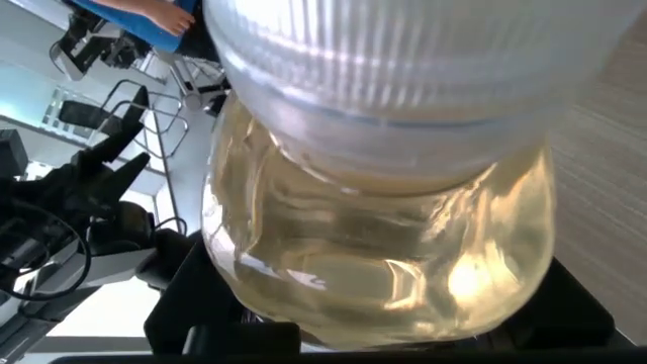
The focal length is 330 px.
Depth-wise, of the surface at [75, 334] and the surface at [58, 196], the nearer is the surface at [58, 196].
In this image, the depth of the surface at [121, 87] is roughly 324.3 cm.
The camera sees the surface at [96, 344] at a depth of 155.0 cm.
The surface at [616, 251] has a depth from the camera of 26.1 cm.
Measured from the camera, the surface at [610, 262] is 26.1 cm away.
The distance between the camera and the surface at [615, 123] comes out to 29.3 cm.
As the crow flies, the surface at [615, 123] to the surface at [121, 87] is 380.1 cm.
